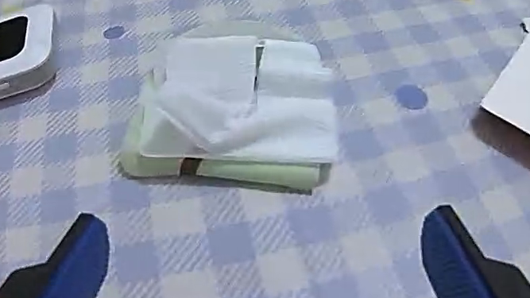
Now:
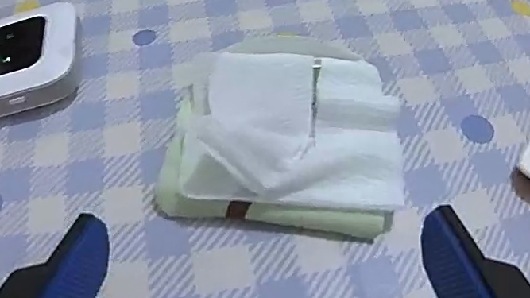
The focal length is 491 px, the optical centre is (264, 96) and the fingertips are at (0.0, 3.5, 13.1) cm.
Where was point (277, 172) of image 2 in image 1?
[222, 130]
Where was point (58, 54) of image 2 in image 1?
[38, 45]
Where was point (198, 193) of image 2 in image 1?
[155, 153]
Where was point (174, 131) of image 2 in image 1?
[137, 106]
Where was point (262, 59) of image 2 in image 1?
[212, 42]
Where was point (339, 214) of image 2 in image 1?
[278, 168]
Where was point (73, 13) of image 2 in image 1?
[51, 11]
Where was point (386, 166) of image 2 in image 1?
[320, 126]
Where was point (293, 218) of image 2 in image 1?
[238, 173]
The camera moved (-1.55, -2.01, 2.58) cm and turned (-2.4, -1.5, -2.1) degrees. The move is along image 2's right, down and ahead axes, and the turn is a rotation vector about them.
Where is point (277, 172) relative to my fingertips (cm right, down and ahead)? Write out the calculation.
Same point in image 1: (222, 130)
Lens distortion: small
Without the rotation = (222, 130) rotated by (2.4, 1.5, 2.1) degrees = (234, 108)
Disparity in y = 108 - 172 = -64 px
Pixels from centre = 108 - 96 = 12 px
Depth = (focal length * move down - pixels from centre * move ahead) / disparity = (491 * (-2.01) - 12 * 2.58) / (-64) = (-986.91 - 30.96) / (-64) = -1017.87 / (-64) = 15.9 cm
Right of the camera = (x - centre x) * depth / focal length = (277 - 264) * 15.9 / 491 = 0.4 cm
Down from the camera = (y - centre y) * depth / focal length = (172 - 96) * 15.9 / 491 = 2.5 cm
Offset = (right, down, depth) - fingertips = (0.4, 2.5, 15.9) - (0.0, 3.5, 13.1) = (0.4, -1.0, 2.8) cm
Between the fingers? no
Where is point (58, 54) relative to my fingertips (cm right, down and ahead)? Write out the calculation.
Same point in image 1: (38, 45)
Lens distortion: too large to triangulate
Estimated depth: about 19.9 cm
Right of the camera: about -8.9 cm
Down from the camera: about -1.8 cm
Offset = (right, down, depth) - fingertips = (-8.9, -1.8, 19.9) - (0.0, 3.5, 13.1) = (-8.9, -5.3, 6.8) cm
Between the fingers? no
